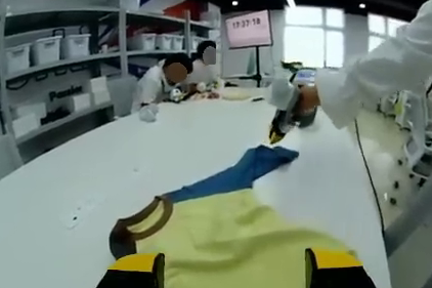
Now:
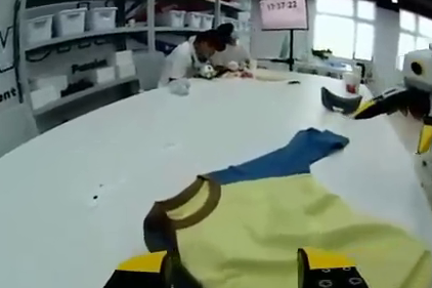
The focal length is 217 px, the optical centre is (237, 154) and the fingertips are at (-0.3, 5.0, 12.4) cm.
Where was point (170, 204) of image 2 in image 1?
[130, 221]
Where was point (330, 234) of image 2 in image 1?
[255, 240]
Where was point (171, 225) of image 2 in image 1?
[131, 238]
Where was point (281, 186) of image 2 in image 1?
[223, 201]
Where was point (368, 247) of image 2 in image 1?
[289, 250]
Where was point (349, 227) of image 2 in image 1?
[273, 233]
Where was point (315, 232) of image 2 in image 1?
[243, 238]
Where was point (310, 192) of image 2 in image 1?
[245, 205]
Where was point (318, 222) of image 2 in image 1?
[248, 231]
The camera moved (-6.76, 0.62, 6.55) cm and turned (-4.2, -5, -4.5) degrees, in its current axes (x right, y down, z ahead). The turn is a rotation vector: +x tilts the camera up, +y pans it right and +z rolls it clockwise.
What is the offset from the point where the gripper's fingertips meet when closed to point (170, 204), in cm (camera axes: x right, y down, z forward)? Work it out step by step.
In image 1: (130, 221)
Lens distortion: too large to triangulate
Depth: about 29.5 cm
Right of the camera: about -9.6 cm
Down from the camera: about 7.2 cm
Offset = (right, down, depth) - fingertips = (-9.6, 7.2, 29.5) - (-0.3, 5.0, 12.4) = (-9.3, 2.2, 17.1) cm
If I closed now, would that point be between the fingertips? no
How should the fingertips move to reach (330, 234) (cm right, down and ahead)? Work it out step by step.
In image 1: (255, 240)
Lens distortion: too large to triangulate
Depth: about 22.4 cm
Right of the camera: about 10.8 cm
Down from the camera: about 9.3 cm
Offset = (right, down, depth) - fingertips = (10.8, 9.3, 22.4) - (-0.3, 5.0, 12.4) = (11.1, 4.3, 10.0) cm
If I closed now, would that point be between the fingertips? no
